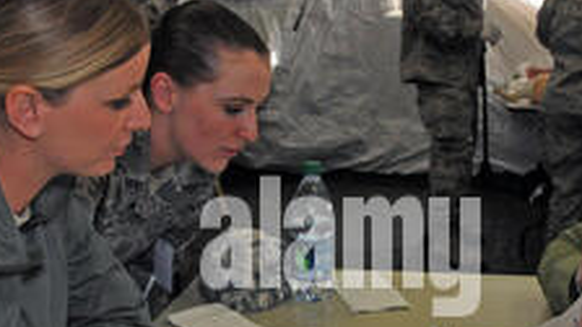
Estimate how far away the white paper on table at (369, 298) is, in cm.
182.8
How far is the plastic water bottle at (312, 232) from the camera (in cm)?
185.9
